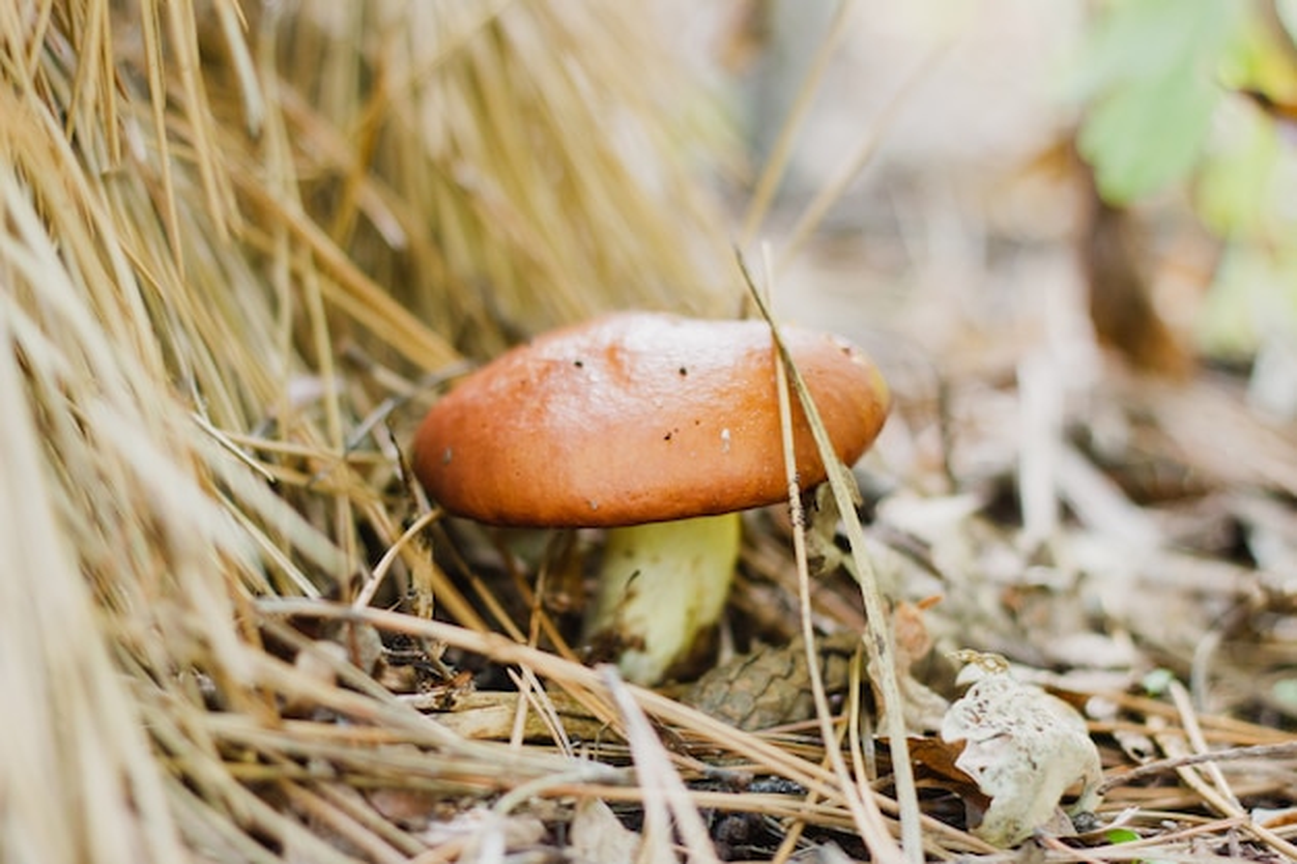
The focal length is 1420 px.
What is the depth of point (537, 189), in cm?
32.8
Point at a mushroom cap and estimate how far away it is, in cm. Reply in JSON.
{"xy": [639, 421], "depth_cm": 21.8}
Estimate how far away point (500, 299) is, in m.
0.320
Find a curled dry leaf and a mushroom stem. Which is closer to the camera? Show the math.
Curled dry leaf: pixel (1020, 751), depth: about 20.6 cm
Mushroom stem: pixel (661, 589), depth: about 25.5 cm
Comparison: 20.6 < 25.5
Closer to the camera: curled dry leaf
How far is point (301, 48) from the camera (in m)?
0.318
